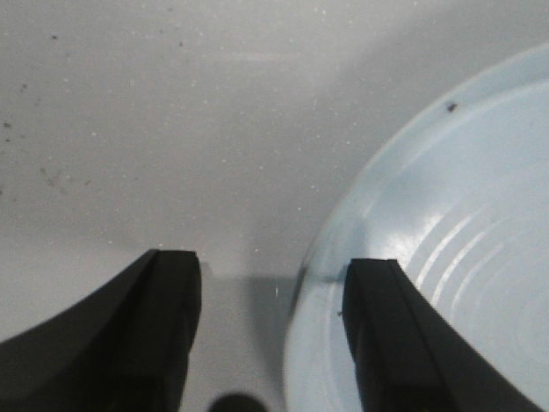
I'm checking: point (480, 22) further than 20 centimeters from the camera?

No.

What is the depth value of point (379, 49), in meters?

0.123 meters.

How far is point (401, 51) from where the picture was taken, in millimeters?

123 millimeters.

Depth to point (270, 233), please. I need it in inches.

5.4 inches.

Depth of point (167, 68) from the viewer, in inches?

4.8 inches.

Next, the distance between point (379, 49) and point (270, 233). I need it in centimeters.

6.4 centimeters.

